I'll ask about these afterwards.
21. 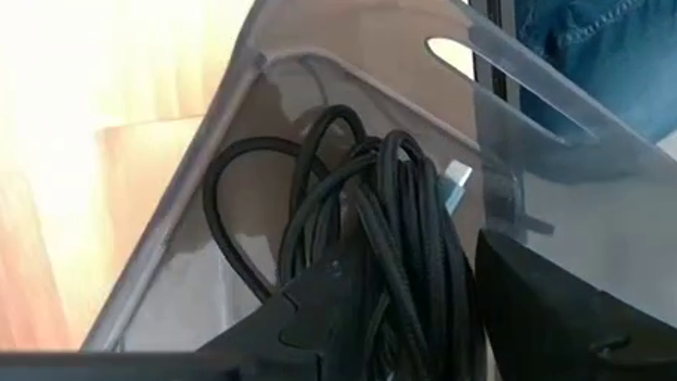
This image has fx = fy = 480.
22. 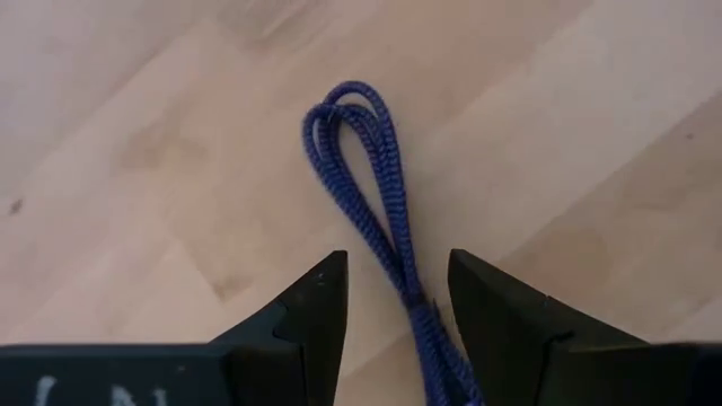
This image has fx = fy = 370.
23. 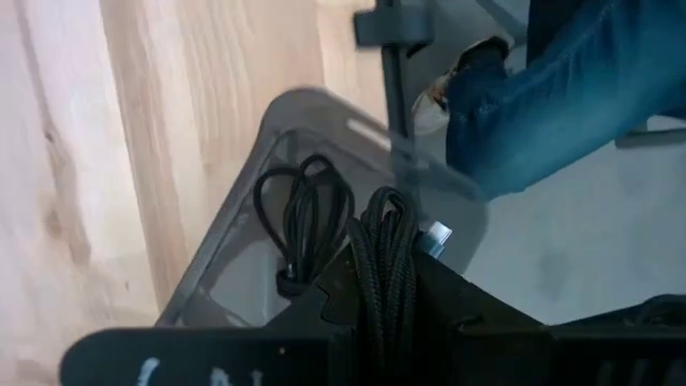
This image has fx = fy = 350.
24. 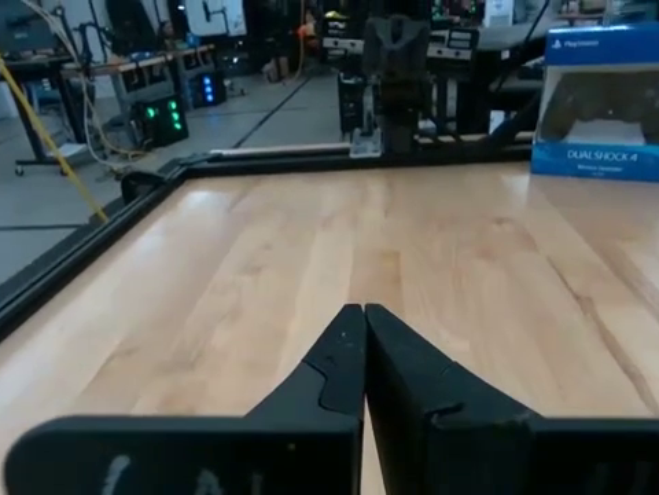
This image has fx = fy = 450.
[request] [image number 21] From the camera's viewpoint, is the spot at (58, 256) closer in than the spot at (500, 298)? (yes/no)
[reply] no
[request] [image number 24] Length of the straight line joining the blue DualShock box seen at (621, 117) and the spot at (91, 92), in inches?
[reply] 184.1
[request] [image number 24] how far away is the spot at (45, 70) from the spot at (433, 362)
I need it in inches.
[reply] 189.8
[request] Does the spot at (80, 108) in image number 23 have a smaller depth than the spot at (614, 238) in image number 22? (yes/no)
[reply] no
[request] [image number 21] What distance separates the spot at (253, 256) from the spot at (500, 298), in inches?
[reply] 4.6
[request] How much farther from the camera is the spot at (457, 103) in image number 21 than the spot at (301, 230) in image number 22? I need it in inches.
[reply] 2.4
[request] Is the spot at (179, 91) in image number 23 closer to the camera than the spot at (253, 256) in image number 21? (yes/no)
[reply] no
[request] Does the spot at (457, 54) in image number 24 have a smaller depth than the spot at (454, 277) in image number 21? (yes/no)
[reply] no
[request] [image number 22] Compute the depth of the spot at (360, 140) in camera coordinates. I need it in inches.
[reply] 5.1
